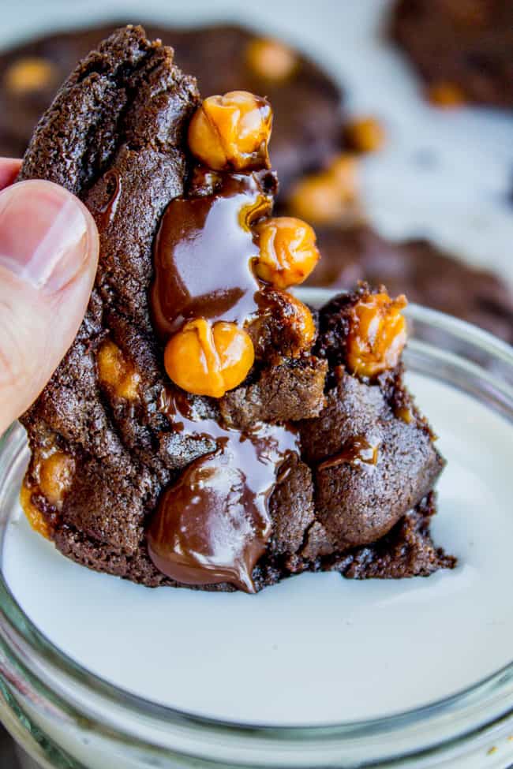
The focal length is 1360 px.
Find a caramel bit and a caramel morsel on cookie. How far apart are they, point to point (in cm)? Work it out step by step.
Caramel bit: at (209, 357), depth ≈ 16.4 cm
Caramel morsel on cookie: at (46, 487), depth ≈ 17.6 cm
Gap across the image ≈ 2.7 cm
Depth gap = 17.6 - 16.4 = 1.2 cm
Total distance = √(gap across the image² + depth gap²) = √(2.7² + 1.2²) = 3.0 cm
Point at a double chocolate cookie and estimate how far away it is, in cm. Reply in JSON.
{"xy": [213, 358], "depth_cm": 16.4}
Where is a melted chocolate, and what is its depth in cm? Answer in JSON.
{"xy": [219, 502], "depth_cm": 17.3}
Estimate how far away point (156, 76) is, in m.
0.169
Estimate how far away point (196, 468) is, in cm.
17.3
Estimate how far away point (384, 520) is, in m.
0.179
